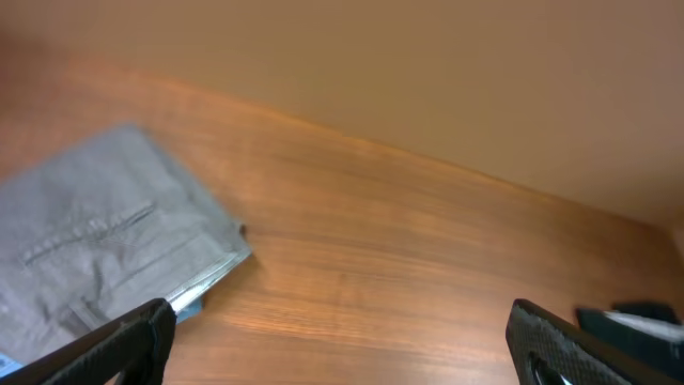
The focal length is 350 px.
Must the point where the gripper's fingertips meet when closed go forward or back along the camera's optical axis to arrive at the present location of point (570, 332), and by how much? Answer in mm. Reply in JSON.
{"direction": "back", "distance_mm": 23}

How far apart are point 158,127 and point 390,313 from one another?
470mm

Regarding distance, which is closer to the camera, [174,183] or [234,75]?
[174,183]

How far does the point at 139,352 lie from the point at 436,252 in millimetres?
593

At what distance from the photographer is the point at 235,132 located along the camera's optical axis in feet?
1.945

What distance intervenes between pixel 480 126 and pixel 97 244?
59.2cm

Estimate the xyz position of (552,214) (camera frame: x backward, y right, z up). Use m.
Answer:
(-0.786, 0.478, -0.047)

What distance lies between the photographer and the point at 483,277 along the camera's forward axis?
0.640 metres

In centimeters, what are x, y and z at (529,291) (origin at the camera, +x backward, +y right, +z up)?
(-66.3, 36.0, -18.8)

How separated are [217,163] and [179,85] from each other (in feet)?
0.542

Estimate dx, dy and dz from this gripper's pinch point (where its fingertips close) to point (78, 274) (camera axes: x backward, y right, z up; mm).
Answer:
(-238, -255, -45)

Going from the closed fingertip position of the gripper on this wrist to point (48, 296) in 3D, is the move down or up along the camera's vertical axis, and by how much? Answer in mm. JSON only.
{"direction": "down", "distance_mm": 60}

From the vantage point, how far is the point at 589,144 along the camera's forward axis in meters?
0.635

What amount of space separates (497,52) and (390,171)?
277 mm

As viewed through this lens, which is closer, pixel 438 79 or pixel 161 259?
pixel 161 259

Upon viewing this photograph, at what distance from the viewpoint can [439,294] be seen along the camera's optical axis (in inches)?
23.26

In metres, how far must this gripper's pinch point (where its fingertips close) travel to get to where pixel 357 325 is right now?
0.454

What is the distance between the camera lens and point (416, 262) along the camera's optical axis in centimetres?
60.3

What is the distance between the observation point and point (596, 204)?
2.753 feet

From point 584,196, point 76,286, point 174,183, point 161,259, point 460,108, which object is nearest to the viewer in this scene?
point 76,286

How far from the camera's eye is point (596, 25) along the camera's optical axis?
422mm

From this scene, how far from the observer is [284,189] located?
0.577 metres

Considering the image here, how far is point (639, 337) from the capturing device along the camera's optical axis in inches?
26.52

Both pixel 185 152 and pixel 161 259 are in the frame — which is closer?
pixel 161 259

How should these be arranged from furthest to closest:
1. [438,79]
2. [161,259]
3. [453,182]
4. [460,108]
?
[453,182], [460,108], [438,79], [161,259]

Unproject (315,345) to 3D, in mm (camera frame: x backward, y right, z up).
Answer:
(-485, -37, -213)

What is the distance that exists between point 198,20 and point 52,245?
1.100 ft
